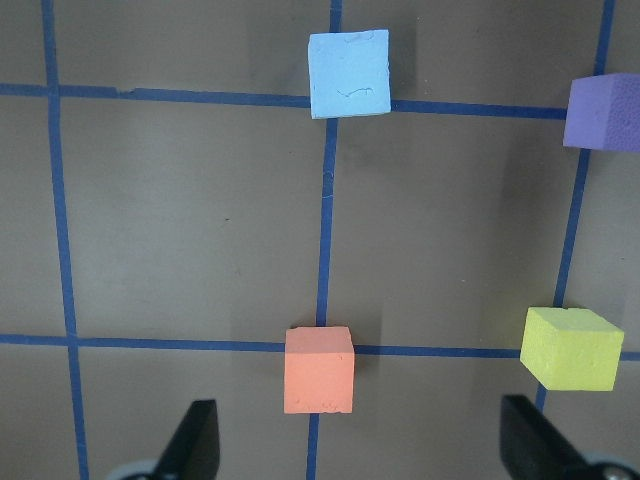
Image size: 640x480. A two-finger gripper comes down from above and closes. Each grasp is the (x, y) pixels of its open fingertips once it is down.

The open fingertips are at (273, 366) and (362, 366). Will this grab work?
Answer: Yes

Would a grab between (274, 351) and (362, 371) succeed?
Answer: Yes

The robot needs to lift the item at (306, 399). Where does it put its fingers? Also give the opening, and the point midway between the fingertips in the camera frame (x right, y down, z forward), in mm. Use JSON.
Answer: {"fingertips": [[274, 366], [361, 366]], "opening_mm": 83, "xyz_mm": [-4, 121, 443]}

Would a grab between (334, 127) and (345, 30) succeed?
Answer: Yes

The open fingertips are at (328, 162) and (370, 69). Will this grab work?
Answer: No

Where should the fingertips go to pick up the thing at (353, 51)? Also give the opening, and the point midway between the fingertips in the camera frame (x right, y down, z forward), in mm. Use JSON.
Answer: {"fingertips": [[296, 82], [396, 75]], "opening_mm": 82, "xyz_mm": [20, -133, 384]}

